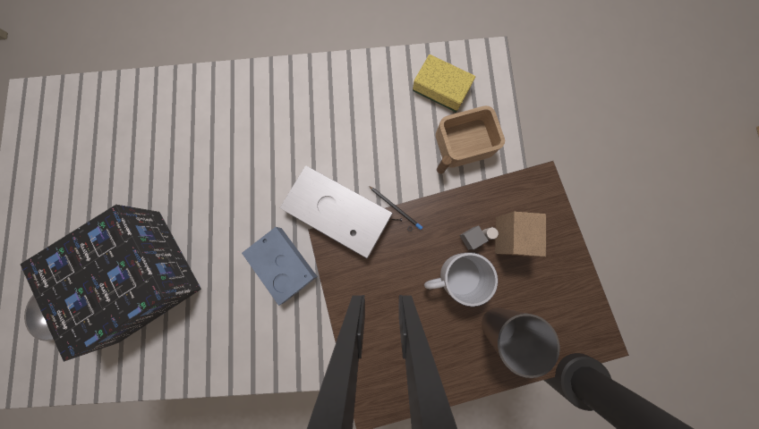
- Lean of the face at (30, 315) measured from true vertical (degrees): 30
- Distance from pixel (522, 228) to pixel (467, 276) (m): 0.135
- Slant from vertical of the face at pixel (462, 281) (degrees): 90
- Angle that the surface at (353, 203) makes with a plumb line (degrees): 90
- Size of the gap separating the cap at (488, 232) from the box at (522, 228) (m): 0.006
